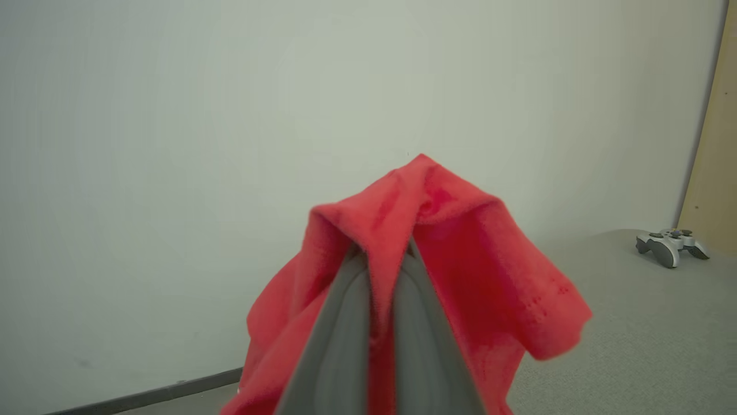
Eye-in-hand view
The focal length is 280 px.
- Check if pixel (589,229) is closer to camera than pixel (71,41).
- no
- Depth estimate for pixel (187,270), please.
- approximately 29.1 inches
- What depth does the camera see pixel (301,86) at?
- approximately 25.8 inches
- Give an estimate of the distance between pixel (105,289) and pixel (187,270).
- approximately 8.0 inches
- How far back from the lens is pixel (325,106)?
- approximately 27.0 inches
